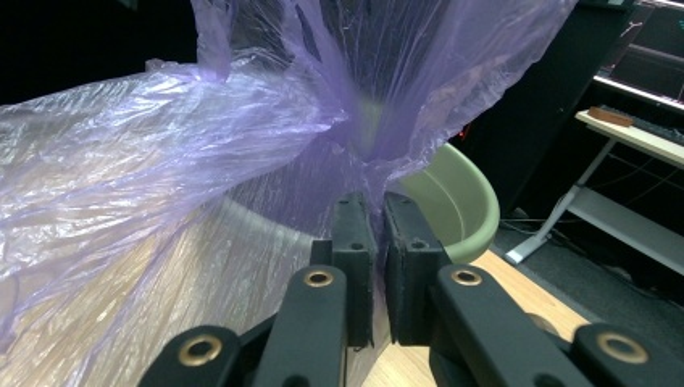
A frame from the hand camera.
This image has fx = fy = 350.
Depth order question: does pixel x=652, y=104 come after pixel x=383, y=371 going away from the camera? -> yes
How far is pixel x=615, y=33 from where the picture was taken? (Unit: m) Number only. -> 1.36
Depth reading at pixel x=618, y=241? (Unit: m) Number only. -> 1.79
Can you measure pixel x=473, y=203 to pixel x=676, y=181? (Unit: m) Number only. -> 1.93
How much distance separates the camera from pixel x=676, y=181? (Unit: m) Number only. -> 1.57
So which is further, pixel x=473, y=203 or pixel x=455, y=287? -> pixel x=473, y=203
